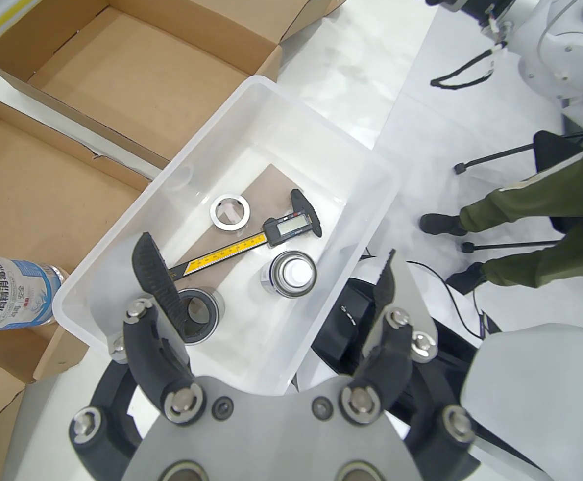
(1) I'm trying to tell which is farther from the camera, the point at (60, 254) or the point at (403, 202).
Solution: point at (403, 202)
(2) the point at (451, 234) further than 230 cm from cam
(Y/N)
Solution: N
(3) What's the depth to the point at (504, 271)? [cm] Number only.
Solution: 99
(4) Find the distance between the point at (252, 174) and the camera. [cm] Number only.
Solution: 32
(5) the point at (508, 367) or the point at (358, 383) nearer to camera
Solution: point at (358, 383)
